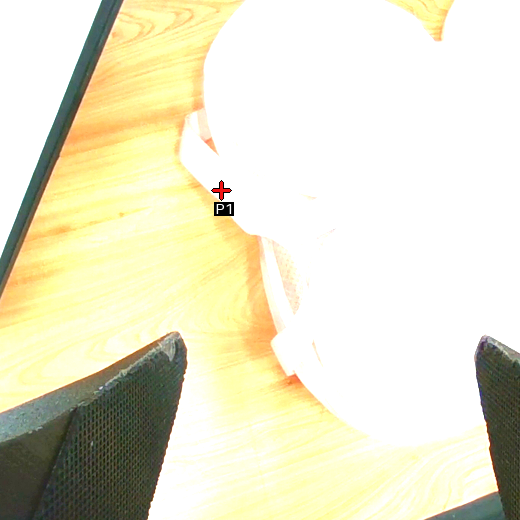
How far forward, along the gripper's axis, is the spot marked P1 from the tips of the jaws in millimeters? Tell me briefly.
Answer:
Roughly 165 mm ahead of the tips.
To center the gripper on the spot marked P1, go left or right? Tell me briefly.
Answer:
Left, judging by the image.
